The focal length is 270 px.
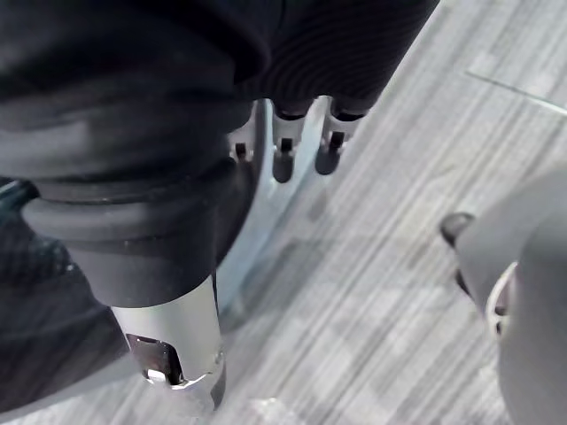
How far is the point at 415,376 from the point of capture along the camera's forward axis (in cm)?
51.5

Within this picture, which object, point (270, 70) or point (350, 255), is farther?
point (350, 255)

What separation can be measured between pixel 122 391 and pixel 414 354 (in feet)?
2.419

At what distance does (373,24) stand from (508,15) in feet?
2.606

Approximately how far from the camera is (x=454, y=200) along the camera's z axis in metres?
0.535

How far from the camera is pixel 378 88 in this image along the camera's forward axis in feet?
0.302

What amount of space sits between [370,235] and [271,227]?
213mm

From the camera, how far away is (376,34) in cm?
6.3

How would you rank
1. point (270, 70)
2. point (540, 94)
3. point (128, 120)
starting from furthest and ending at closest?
point (540, 94) → point (270, 70) → point (128, 120)

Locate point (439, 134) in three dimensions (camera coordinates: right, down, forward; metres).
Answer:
(0.344, -0.189, 0.561)

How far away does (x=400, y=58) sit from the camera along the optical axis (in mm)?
78

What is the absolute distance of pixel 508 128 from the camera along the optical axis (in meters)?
0.523

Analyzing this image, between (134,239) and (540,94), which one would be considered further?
(540,94)

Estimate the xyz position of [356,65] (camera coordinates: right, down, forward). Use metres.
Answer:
(0.022, -0.043, 0.073)

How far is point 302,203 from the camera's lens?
0.628m

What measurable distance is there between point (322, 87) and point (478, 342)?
60.7 cm

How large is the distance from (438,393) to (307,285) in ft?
1.013

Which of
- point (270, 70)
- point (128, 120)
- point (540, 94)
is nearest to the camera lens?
point (128, 120)

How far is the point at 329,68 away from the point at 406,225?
550 millimetres

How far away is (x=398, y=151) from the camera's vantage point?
1.908ft

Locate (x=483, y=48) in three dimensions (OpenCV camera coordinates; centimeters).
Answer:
(44.0, -37.3, 56.0)

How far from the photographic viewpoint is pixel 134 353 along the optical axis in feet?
0.231

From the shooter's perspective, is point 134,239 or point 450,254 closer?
point 134,239
